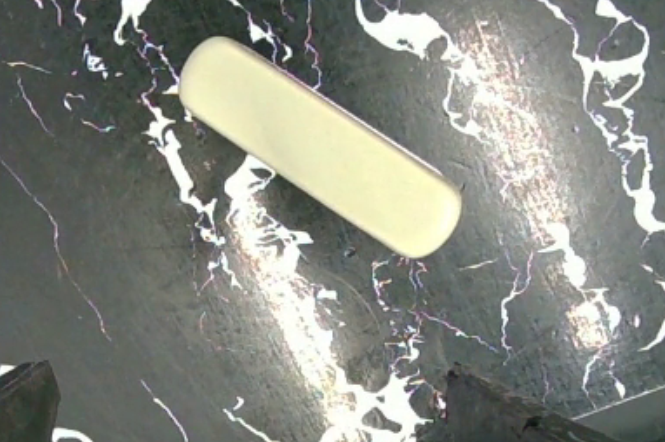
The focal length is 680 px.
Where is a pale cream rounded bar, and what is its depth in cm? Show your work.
Pixel: (265, 112)
Endpoints: (187, 61), (450, 233)
Apparent size = √((450 - 187)² + (233 - 61)²) = 314 px
Actual size ≈ 10.4 cm
Distance = focal length · actual size / apparent size = 680 · 10.4 / 314 = 22.5 cm
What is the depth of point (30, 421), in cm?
13.5
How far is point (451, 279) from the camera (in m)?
0.276
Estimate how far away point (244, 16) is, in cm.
25.4
